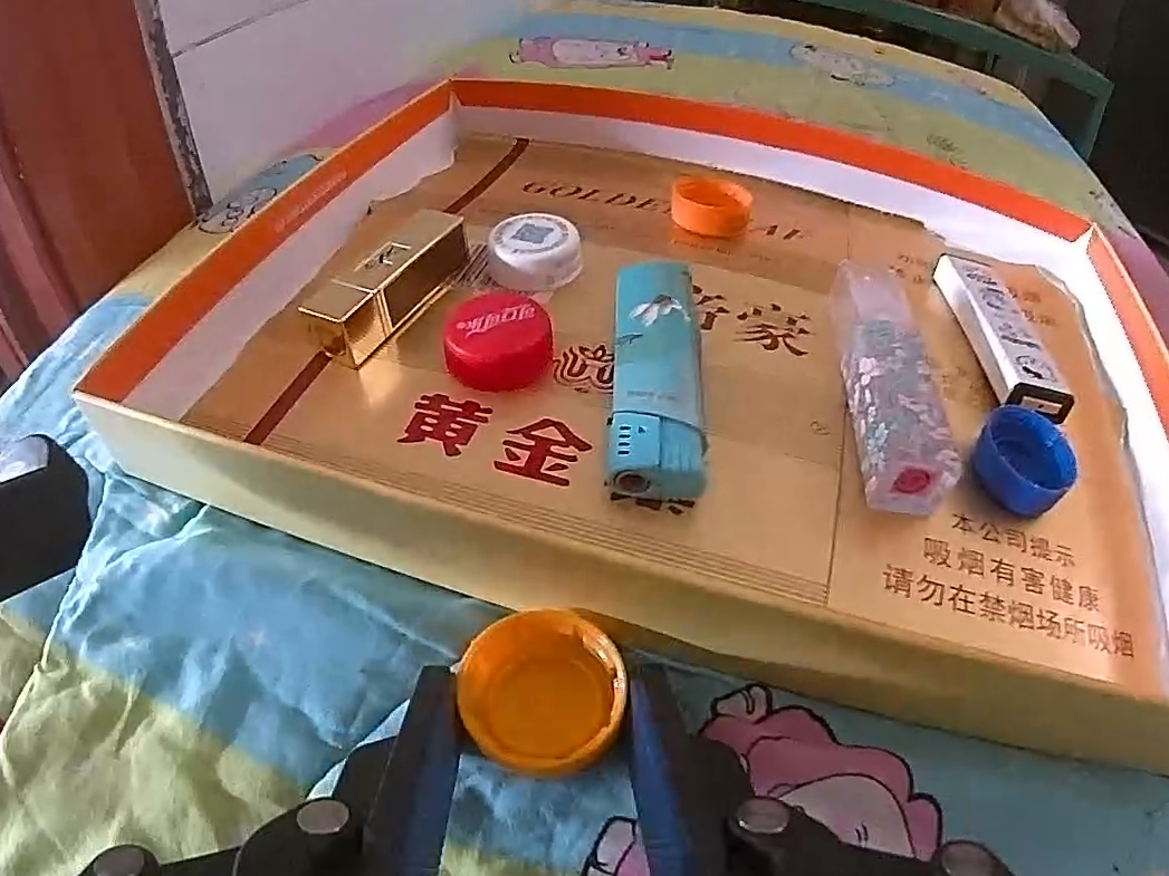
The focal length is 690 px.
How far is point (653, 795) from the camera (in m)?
0.092
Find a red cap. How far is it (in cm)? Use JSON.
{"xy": [499, 335], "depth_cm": 17.5}
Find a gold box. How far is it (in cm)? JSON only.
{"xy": [363, 305], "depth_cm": 18.1}
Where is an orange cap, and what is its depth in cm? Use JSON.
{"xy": [705, 204], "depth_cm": 24.1}
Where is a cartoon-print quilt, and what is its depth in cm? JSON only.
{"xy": [159, 698], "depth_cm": 12.8}
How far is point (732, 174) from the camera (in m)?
0.260
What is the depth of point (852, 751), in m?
0.116
